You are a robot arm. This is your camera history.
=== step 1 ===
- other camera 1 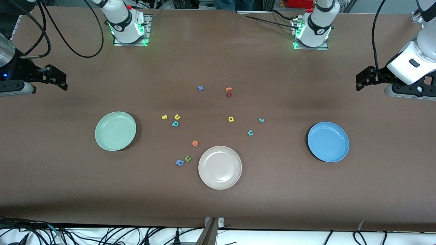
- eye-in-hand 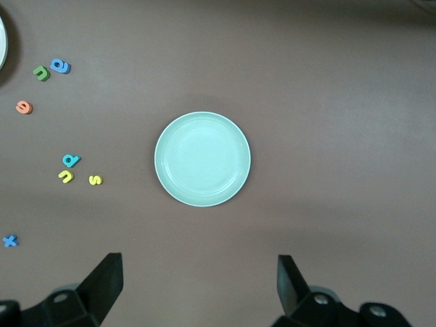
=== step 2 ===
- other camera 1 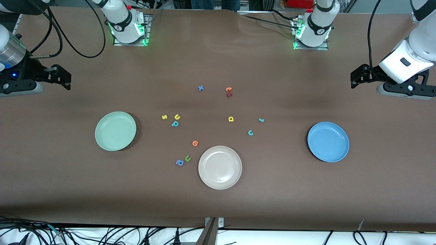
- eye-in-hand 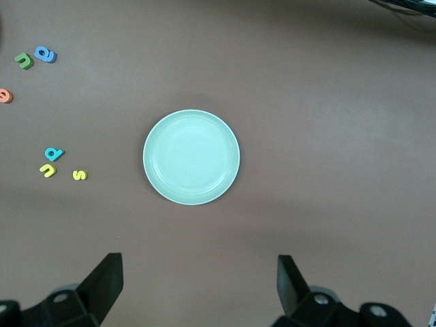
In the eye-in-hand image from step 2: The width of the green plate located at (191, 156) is 200 millimetres.
